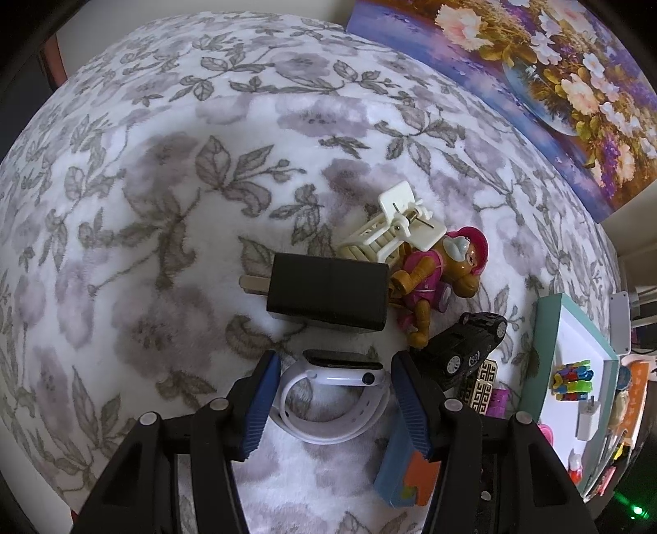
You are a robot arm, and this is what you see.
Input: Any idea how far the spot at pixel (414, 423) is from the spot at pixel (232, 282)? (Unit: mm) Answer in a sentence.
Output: The distance separating the spot at pixel (414, 423) and the spot at pixel (232, 282) is roughly 113 mm.
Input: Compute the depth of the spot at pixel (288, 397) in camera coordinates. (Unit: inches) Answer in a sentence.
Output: The spot at pixel (288, 397) is at a depth of 5.0 in.
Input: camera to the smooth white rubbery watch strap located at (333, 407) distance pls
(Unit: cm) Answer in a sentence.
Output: From the viewpoint of this photo, the smooth white rubbery watch strap located at (333, 407) is 13.1 cm away.
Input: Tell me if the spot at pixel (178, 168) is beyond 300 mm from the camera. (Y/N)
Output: N
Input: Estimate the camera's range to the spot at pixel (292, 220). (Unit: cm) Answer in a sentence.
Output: The spot at pixel (292, 220) is at a depth of 14.8 cm.
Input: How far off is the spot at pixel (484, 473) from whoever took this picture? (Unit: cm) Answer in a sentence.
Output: Relative to the camera, the spot at pixel (484, 473) sits at a depth of 10.2 cm.
